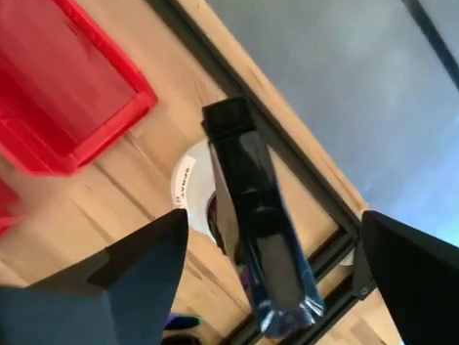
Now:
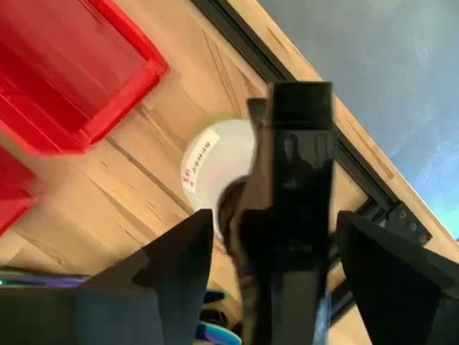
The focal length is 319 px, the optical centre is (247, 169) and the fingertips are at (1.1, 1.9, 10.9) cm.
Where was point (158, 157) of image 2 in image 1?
[142, 183]
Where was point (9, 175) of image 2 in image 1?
out of view
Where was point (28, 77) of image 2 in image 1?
[24, 103]
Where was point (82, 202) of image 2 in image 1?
[63, 224]
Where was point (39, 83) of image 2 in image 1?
[35, 110]
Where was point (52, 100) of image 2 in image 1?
[44, 124]
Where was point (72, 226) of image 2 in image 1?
[51, 248]
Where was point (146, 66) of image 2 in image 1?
[136, 98]
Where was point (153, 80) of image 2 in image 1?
[143, 111]
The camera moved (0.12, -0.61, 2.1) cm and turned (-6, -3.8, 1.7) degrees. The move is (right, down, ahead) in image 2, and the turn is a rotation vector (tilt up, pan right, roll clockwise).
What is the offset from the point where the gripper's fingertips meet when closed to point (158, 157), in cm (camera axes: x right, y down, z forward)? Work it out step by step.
Same point in image 1: (142, 183)
Lens distortion: small
With the camera's turn undone = (142, 183) rotated by (6, 3.8, -1.7) degrees = (165, 152)
Disparity in x = 165 - 158 = 7 px, too small to triangulate
Depth by eye ≈ 30.5 cm
Right of the camera = (x - centre x) * depth / focal length = (158 - 247) * 30.5 / 319 = -8.5 cm
Down from the camera = (y - centre y) * depth / focal length = (157 - 169) * 30.5 / 319 = -1.1 cm
From the fingertips = (right, down, depth) - fingertips = (-8.5, -1.1, 30.5) - (1.1, 1.9, 10.9) = (-9.6, -3.0, 19.6) cm
Between the fingers? no
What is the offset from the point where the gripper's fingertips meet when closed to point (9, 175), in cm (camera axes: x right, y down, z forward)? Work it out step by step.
Same point in image 1: out of view, so can't triangulate
Depth by eye ≈ 26.6 cm
Right of the camera ≈ -20.1 cm
Down from the camera ≈ 0.5 cm
From the fingertips = (right, down, depth) - fingertips = (-20.1, 0.5, 26.6) - (1.1, 1.9, 10.9) = (-21.2, -1.4, 15.7) cm
Between the fingers? no
